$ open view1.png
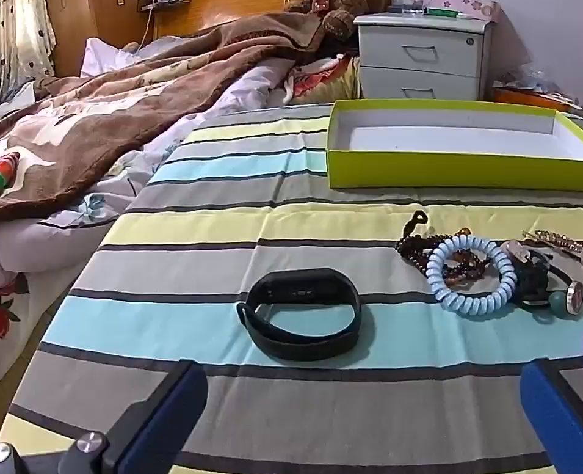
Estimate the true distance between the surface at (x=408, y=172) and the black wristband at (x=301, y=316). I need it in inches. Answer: Around 6.2in.
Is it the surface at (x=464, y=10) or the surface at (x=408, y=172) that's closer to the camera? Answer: The surface at (x=408, y=172).
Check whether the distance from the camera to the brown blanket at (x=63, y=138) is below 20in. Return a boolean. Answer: False
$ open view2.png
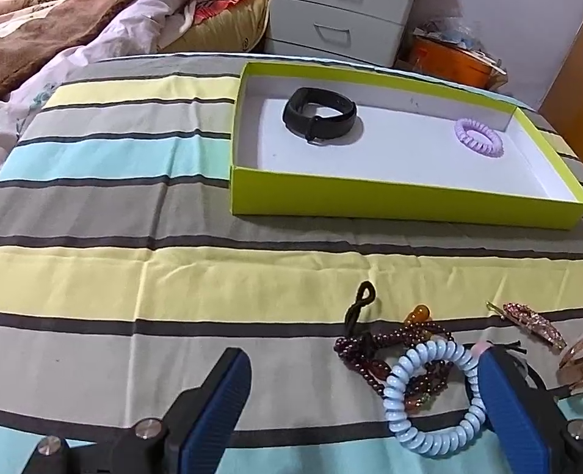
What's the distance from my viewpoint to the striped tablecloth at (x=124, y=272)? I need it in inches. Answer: Around 7.3in.
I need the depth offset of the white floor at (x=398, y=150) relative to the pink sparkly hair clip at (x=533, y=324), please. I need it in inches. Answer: Around 4.0in.
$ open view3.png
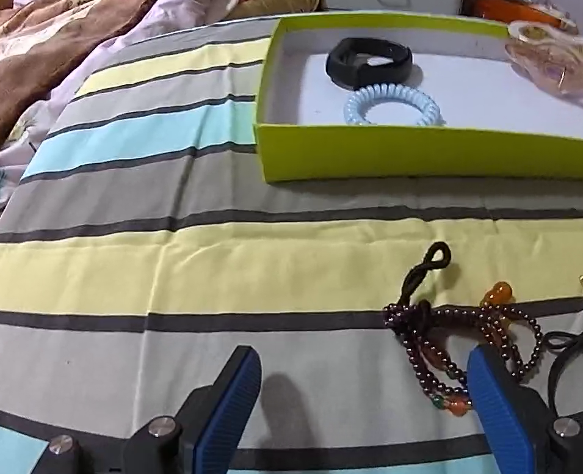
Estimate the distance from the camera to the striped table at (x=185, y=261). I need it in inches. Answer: Around 6.4in.
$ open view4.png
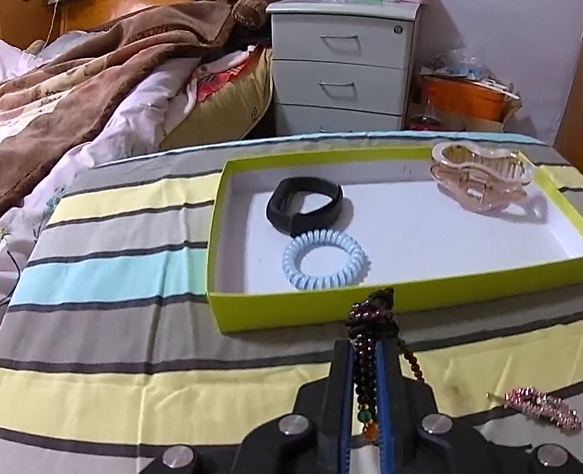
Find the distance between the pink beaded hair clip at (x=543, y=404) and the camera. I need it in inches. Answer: Around 6.1in.
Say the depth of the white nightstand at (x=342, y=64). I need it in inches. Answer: Around 37.2in.
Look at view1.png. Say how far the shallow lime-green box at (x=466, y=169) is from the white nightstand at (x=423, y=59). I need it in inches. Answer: Around 35.2in.
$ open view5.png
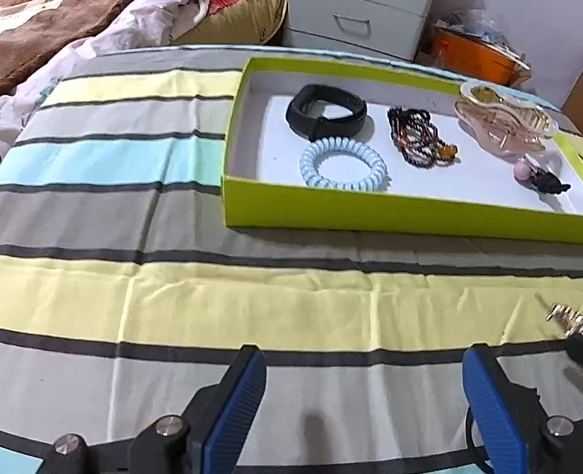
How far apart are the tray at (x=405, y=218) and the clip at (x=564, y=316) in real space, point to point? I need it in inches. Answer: Around 4.1in.
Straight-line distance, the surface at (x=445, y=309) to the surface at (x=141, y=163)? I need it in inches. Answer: Around 8.1in.
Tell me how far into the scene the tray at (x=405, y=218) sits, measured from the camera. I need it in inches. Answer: Around 7.8in.
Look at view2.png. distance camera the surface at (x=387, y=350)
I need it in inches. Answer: Around 6.8in.
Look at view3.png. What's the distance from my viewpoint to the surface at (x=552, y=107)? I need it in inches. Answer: Around 8.3in.
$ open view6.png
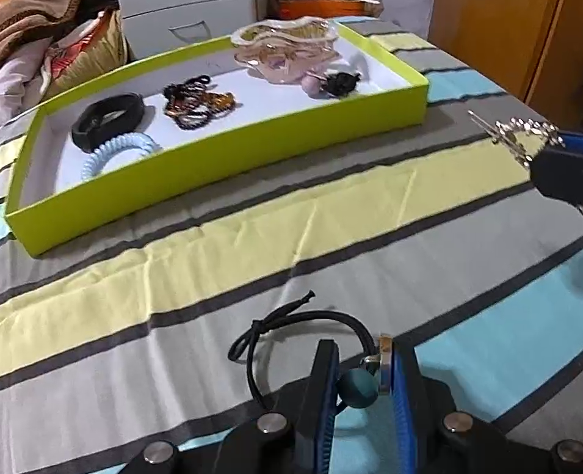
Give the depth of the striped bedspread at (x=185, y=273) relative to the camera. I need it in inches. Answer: Around 6.9in.
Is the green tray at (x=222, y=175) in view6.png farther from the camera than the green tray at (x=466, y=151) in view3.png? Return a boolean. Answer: True
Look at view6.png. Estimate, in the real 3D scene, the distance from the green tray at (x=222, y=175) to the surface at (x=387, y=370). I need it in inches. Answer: Around 5.8in.
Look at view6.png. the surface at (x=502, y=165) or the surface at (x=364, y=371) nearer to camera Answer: The surface at (x=364, y=371).
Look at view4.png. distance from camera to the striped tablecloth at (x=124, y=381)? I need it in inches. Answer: Around 7.7in.
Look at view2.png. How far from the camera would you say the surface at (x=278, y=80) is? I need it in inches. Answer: Around 12.0in.
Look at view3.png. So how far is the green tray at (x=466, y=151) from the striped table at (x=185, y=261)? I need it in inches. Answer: Around 5.4in.
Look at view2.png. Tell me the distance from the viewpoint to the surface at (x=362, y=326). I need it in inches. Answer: Around 7.1in.
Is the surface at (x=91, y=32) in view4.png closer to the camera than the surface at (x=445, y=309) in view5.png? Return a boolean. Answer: False
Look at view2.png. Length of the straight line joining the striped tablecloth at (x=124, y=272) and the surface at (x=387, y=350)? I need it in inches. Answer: Around 5.6in.
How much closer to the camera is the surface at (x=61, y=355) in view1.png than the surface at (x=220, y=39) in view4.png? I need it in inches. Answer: 30.7in.
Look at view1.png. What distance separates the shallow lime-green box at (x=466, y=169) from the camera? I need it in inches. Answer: Around 11.0in.
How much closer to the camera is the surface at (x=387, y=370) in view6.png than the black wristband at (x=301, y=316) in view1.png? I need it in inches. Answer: 3.8in.
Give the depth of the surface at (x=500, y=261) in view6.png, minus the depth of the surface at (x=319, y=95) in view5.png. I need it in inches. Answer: -4.6in.
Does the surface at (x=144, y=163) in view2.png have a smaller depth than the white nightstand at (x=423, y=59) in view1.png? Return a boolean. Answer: True
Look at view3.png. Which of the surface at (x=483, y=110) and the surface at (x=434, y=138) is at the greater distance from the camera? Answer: The surface at (x=483, y=110).
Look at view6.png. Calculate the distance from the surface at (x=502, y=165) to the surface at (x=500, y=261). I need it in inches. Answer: Around 3.3in.
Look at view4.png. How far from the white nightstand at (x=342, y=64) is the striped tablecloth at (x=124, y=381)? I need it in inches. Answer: Around 37.8in.
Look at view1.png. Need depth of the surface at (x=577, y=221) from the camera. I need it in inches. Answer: Around 9.3in.
